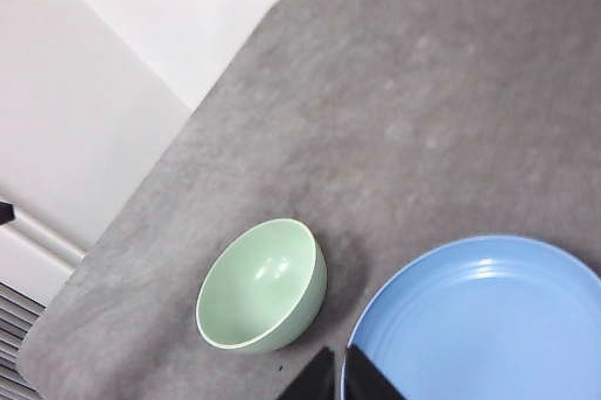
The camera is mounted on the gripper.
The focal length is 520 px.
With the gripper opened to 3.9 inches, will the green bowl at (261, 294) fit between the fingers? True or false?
false
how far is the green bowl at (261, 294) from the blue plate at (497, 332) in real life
25.0 centimeters
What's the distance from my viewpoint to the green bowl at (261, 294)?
54.1 centimeters
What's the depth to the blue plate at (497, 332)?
38.3 centimeters
